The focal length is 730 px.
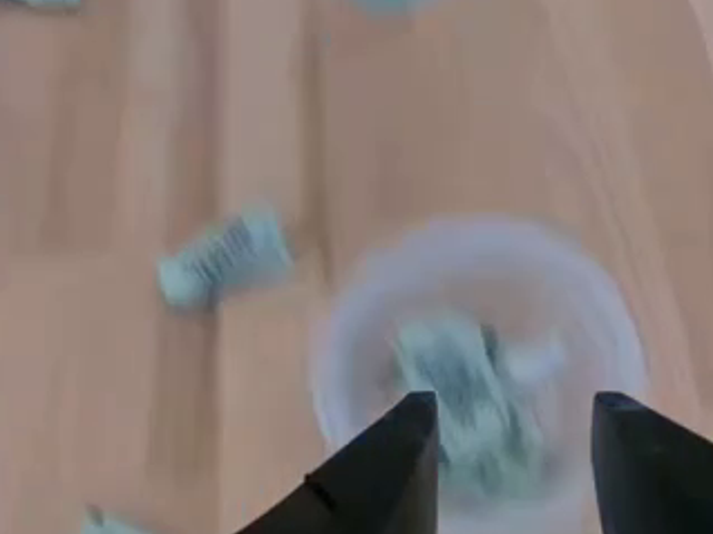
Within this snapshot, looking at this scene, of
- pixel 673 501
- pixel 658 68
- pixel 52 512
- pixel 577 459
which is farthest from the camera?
pixel 658 68

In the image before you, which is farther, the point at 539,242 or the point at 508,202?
the point at 508,202

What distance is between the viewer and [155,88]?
366 millimetres

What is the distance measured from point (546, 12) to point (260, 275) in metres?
0.194

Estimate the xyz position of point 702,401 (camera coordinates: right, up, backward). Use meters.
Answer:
(0.139, -0.054, -0.274)

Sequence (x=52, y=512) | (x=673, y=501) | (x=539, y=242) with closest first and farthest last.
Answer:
(x=673, y=501), (x=539, y=242), (x=52, y=512)

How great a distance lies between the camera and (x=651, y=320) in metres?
0.290

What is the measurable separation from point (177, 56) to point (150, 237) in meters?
0.097

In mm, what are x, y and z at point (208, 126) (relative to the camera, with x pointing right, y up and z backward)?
(-68, 66, -355)

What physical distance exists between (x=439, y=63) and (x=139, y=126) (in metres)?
0.146

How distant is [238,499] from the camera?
28.5 cm

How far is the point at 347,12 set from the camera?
1.219 ft

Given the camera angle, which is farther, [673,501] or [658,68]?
[658,68]

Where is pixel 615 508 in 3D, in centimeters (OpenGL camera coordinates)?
(3.3, -3.1, -8.9)

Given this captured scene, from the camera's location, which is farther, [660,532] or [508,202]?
[508,202]

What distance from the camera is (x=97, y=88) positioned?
370 mm

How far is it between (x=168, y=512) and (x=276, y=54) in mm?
217

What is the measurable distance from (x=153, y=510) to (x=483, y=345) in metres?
0.144

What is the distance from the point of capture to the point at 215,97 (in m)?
0.361

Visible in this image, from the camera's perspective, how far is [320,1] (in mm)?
376

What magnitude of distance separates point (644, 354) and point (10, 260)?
0.280 meters

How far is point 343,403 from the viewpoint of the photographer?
242 millimetres

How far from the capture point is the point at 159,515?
287 millimetres
